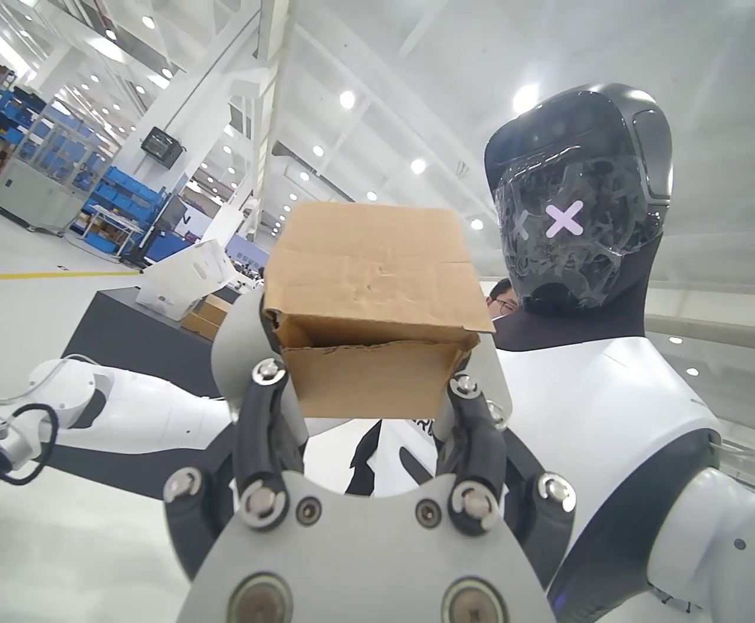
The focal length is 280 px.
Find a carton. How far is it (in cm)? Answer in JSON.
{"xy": [370, 276], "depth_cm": 10.8}
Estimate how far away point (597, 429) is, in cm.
20.2
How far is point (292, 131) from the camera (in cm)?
636.3
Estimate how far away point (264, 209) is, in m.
7.287
